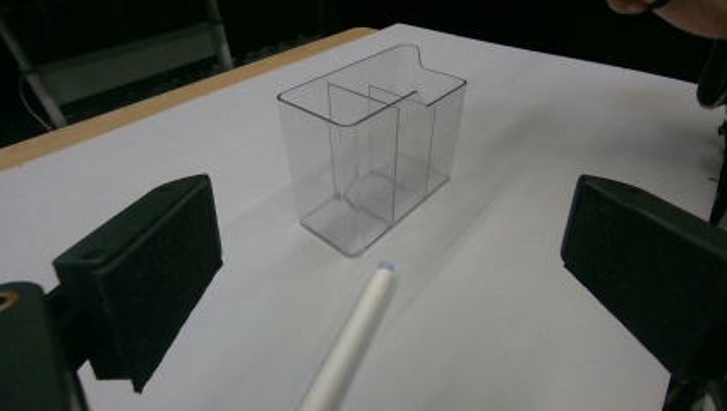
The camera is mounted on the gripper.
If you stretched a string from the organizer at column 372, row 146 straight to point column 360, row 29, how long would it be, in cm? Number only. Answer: 62.6
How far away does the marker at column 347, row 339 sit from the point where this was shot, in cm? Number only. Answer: 20.1
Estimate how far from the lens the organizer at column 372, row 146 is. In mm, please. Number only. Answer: 214
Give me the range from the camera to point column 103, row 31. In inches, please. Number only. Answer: 66.4
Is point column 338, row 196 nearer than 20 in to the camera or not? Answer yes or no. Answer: Yes
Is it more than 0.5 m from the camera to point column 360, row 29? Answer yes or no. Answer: Yes
